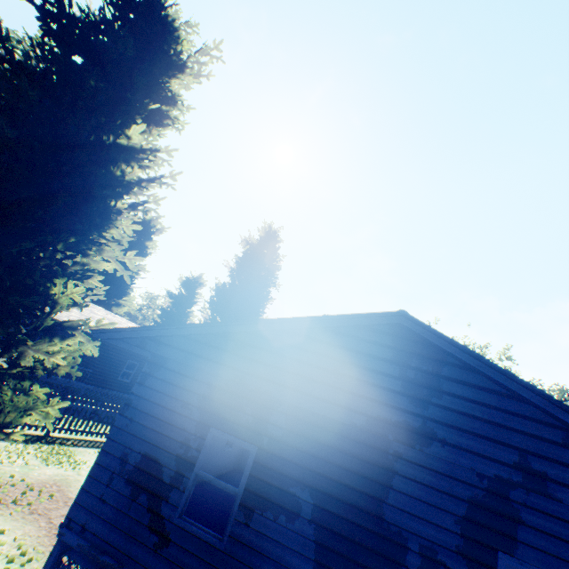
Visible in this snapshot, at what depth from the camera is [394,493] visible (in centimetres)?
476

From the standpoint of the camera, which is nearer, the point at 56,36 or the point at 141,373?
the point at 141,373

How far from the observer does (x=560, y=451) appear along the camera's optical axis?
464 centimetres

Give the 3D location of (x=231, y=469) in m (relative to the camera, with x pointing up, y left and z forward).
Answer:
(-8.76, 2.50, 13.45)

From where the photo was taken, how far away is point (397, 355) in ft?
18.7

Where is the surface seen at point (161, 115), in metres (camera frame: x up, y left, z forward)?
(5.66, 4.12, 9.52)

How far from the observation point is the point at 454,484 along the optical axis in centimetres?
468

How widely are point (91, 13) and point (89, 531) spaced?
14.0m

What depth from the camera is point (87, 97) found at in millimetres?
6887

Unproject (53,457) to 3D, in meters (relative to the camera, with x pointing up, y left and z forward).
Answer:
(-6.29, 8.39, 10.35)

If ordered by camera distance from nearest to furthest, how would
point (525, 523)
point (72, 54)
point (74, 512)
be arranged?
point (525, 523), point (74, 512), point (72, 54)

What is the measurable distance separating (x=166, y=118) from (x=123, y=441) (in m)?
10.2

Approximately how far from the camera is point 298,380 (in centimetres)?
582

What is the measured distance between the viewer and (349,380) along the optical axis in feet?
18.5

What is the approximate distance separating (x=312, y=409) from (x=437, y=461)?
88.9 inches

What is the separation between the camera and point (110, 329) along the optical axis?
640 cm

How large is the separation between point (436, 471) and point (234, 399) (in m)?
3.83

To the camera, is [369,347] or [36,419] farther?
[36,419]

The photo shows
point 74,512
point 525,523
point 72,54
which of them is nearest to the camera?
point 525,523

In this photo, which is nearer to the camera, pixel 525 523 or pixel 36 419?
pixel 525 523

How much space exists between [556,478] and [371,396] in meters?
2.96

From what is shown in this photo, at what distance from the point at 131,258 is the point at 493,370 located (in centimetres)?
1000

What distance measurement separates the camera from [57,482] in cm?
883
